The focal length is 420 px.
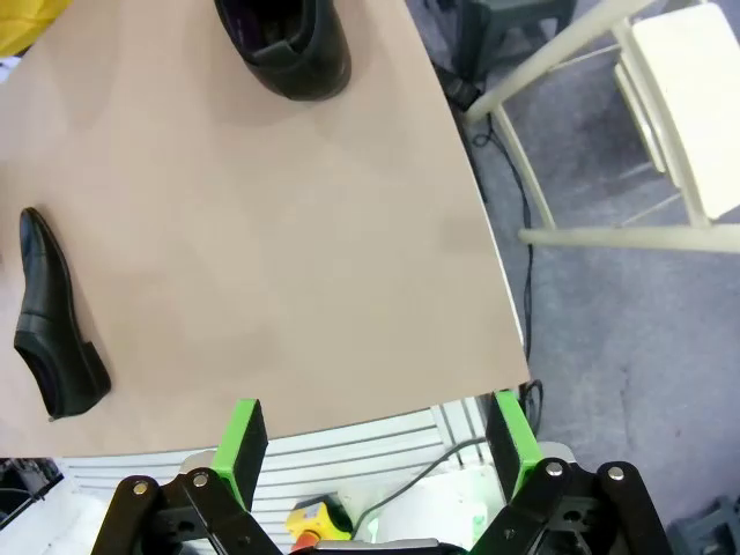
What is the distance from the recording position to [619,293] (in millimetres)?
1144

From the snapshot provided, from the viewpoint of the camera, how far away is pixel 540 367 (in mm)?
1255

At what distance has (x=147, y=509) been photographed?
0.268 ft

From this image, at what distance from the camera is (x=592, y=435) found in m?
1.276

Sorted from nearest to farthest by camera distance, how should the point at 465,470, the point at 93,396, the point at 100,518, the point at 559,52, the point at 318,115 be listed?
1. the point at 318,115
2. the point at 93,396
3. the point at 465,470
4. the point at 559,52
5. the point at 100,518

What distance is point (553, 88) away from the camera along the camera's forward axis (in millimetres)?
1039

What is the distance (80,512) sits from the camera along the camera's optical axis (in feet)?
2.475

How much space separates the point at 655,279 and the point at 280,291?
121.8 cm

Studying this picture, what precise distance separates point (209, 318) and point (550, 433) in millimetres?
1287

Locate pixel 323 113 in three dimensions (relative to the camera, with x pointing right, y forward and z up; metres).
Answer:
(-0.039, 0.333, 0.145)

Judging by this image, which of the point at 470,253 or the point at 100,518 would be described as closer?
the point at 470,253

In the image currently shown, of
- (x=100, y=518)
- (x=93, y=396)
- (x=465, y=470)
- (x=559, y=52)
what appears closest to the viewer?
(x=93, y=396)

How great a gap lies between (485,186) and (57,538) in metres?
1.475

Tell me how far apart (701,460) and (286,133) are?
1874 mm

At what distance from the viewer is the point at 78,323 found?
46.0 centimetres

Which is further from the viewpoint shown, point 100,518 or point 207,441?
point 100,518

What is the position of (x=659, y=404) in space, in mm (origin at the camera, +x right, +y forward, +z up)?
(1032, 1198, -422)

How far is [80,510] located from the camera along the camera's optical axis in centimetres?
76.3

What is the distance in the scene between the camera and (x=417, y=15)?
3.488 ft

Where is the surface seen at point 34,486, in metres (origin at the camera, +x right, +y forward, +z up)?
(-2.735, 2.328, -1.640)

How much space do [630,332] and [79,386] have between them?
141.1cm

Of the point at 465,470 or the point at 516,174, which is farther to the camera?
the point at 516,174

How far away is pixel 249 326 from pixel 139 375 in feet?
0.613
